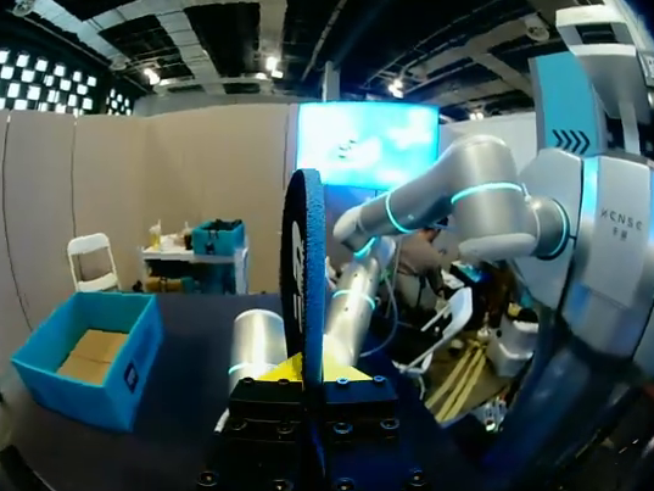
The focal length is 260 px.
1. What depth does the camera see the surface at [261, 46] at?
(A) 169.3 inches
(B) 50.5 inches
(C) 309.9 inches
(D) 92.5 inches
(A)
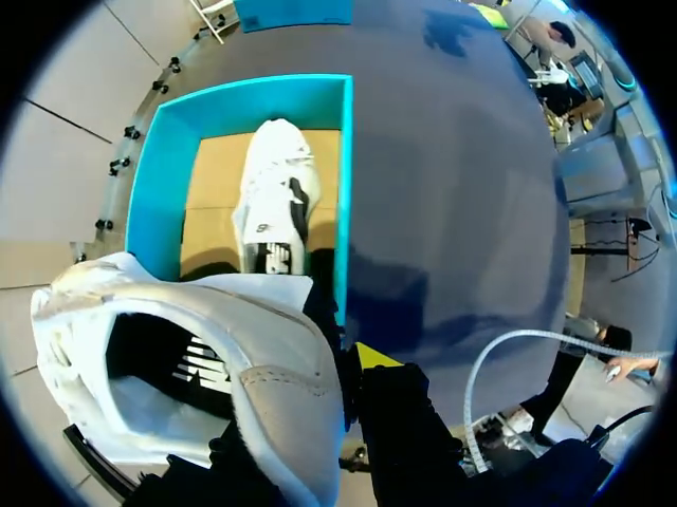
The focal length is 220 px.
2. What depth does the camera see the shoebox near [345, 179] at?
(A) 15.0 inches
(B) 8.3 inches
(B)
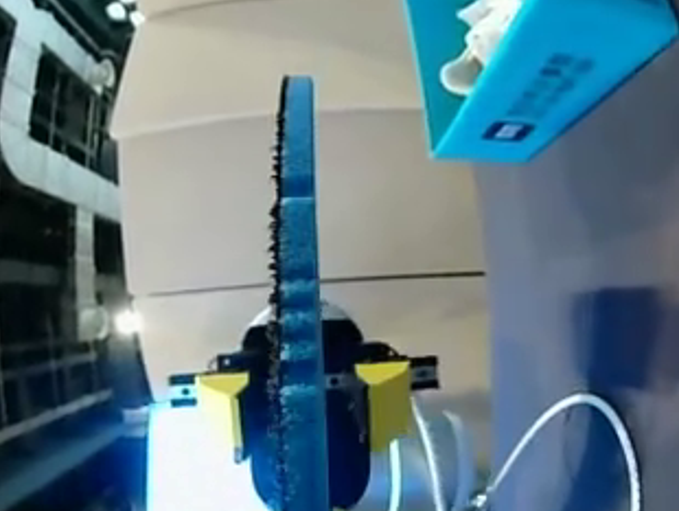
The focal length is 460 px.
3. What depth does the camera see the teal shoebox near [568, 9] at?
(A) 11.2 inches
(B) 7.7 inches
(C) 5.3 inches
(A)
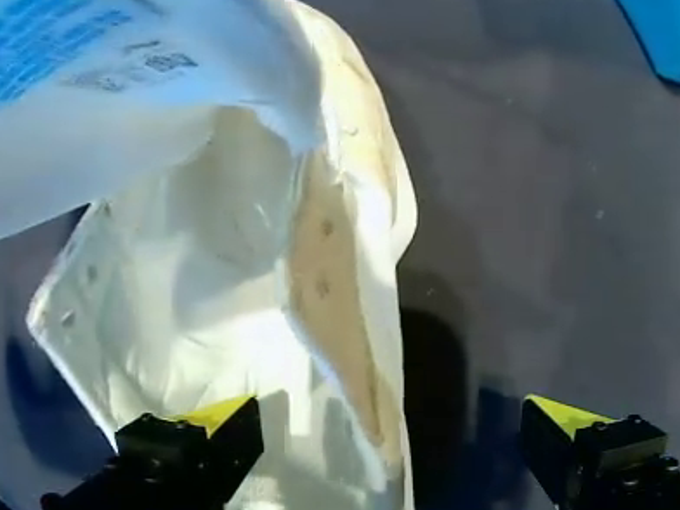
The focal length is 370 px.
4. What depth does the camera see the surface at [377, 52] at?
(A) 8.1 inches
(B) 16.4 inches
(A)
